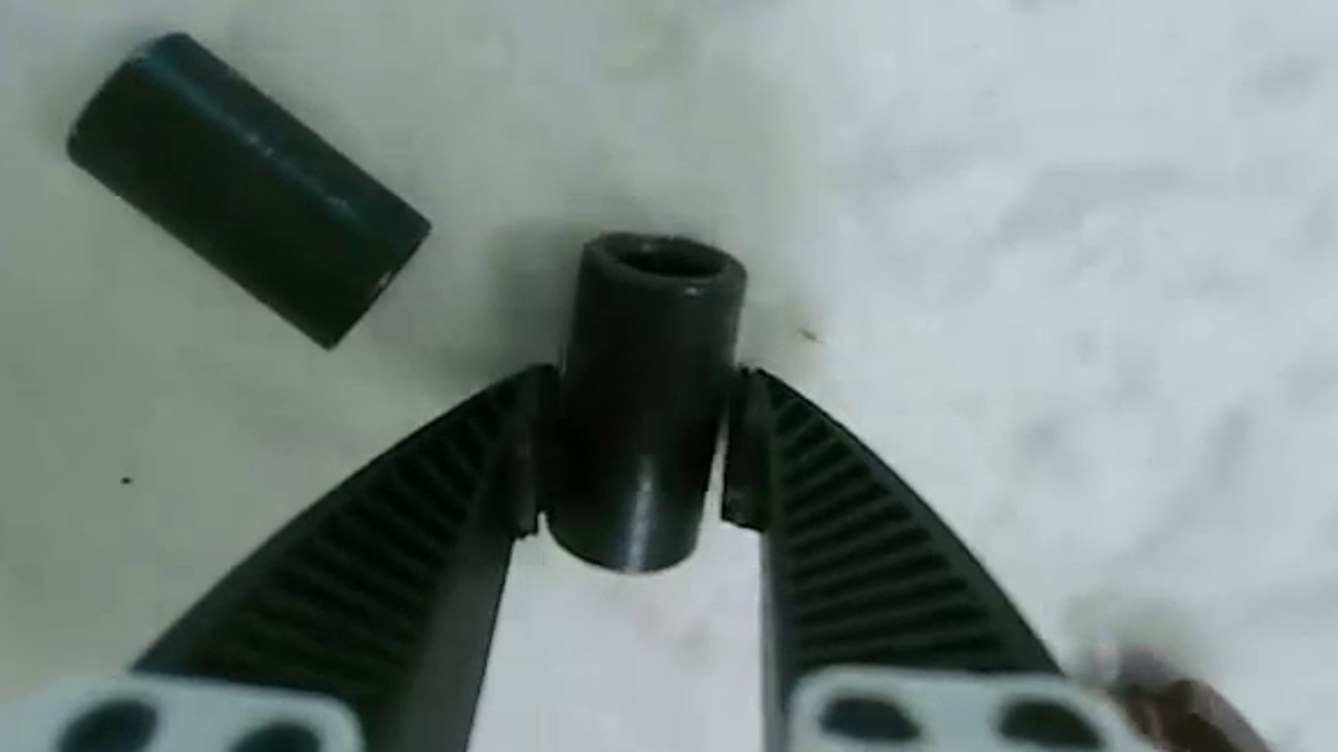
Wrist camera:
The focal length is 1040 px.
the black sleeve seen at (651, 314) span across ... 1.9 centimetres
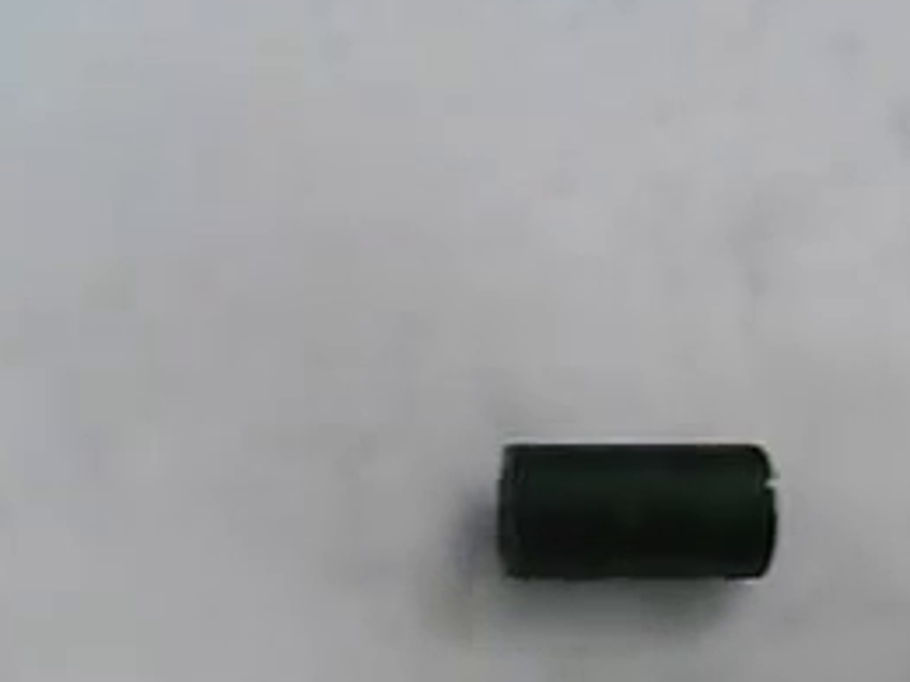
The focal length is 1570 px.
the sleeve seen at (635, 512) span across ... 1.9 centimetres
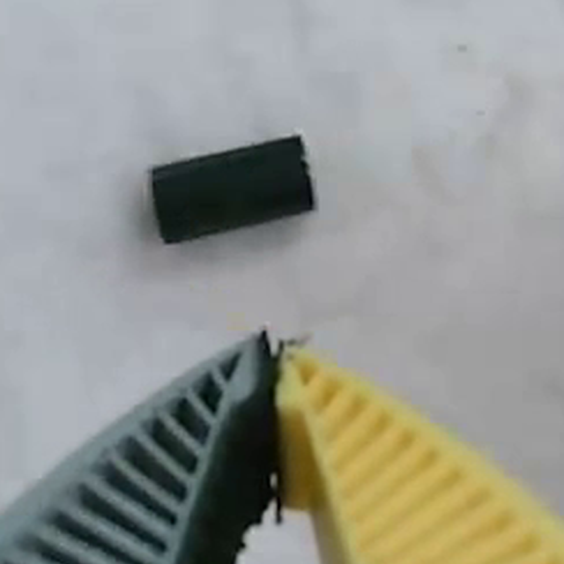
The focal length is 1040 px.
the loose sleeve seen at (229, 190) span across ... 2.0 centimetres
